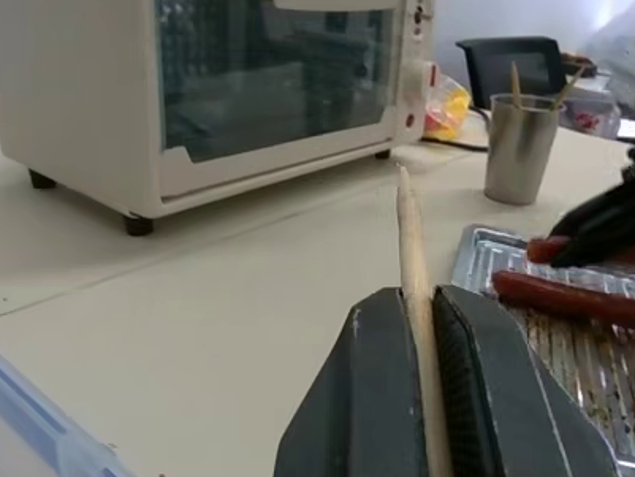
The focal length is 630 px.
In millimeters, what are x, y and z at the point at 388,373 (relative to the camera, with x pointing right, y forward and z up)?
(8, 70, -15)

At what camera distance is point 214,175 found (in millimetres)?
448

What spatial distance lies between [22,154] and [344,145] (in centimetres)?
25.5

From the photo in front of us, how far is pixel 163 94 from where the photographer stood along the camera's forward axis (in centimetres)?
40.4

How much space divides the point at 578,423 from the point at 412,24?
1.865ft

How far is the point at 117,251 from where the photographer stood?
1.343 ft

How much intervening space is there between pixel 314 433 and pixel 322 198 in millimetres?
455

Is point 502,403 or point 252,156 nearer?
point 502,403

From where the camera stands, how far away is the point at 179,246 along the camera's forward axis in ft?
1.382

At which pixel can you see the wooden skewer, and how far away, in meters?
[412,246], 0.112 meters

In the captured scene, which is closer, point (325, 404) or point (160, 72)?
point (325, 404)

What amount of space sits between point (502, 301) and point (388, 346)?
306 mm

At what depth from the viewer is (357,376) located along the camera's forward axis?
0.070 m

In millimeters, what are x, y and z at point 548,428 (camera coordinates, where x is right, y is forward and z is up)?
(24, 63, -20)

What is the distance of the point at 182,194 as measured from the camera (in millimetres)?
429

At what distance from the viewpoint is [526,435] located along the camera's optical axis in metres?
0.062

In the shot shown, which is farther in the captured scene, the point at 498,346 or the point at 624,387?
the point at 624,387

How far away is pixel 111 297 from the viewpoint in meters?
0.358
